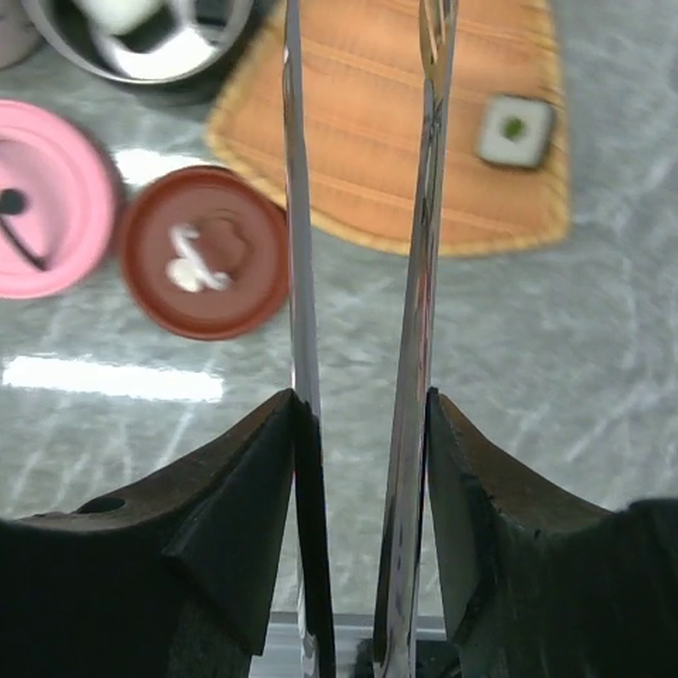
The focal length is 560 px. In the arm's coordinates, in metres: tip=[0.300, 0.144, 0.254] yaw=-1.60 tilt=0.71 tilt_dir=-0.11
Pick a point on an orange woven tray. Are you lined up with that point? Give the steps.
Orange woven tray: at (360, 43)
Spot straight below the gripper: (349, 304)
Offset right in the picture: about 0.008 m
Offset up in the picture: about 0.169 m
Picture right, in the arm's axes = (cos(yaw), sin(yaw)) = (cos(-1.60), sin(-1.60)) = (-0.029, -1.000)
Picture up, in the arm's axes = (-sin(yaw), cos(yaw)) = (1.000, -0.029)
Move = offset right * picture right + offset up * picture up = 0.008 * (-0.029, -1.000) + 0.169 * (1.000, -0.029) = (0.169, -0.013) m
New position = tip + move = (0.300, 0.144) + (0.169, -0.013) = (0.469, 0.131) m
Distance to move = sqrt(0.169^2 + (-0.013)^2) = 0.169 m
Lined up (within 0.02 m)? 0.169 >= 0.02, so no
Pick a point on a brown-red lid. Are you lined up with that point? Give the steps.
Brown-red lid: at (201, 239)
Spot straight below the gripper: (349, 304)
Offset right in the picture: about -0.095 m
Offset up in the picture: about 0.045 m
Picture right, in the arm's axes = (cos(yaw), sin(yaw)) = (cos(-1.60), sin(-1.60)) = (-0.029, -1.000)
Picture up, in the arm's axes = (-sin(yaw), cos(yaw)) = (1.000, -0.029)
Move = offset right * picture right + offset up * picture up = -0.095 * (-0.029, -1.000) + 0.045 * (1.000, -0.029) = (0.048, 0.094) m
New position = tip + move = (0.300, 0.144) + (0.048, 0.094) = (0.348, 0.238) m
Distance to move = sqrt(0.048^2 + 0.094^2) = 0.106 m
Lined up (within 0.02 m)? 0.106 >= 0.02, so no
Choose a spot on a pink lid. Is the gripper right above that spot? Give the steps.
Pink lid: at (16, 189)
Spot straight below the gripper: (349, 304)
Offset right in the picture: about -0.207 m
Offset up in the picture: about 0.076 m
Picture right, in the arm's axes = (cos(yaw), sin(yaw)) = (cos(-1.60), sin(-1.60)) = (-0.029, -1.000)
Picture up, in the arm's axes = (-sin(yaw), cos(yaw)) = (1.000, -0.029)
Move = offset right * picture right + offset up * picture up = -0.207 * (-0.029, -1.000) + 0.076 * (1.000, -0.029) = (0.082, 0.205) m
New position = tip + move = (0.300, 0.144) + (0.082, 0.205) = (0.382, 0.349) m
Distance to move = sqrt(0.082^2 + 0.205^2) = 0.221 m
Lined up (within 0.02 m)? 0.221 >= 0.02, so no
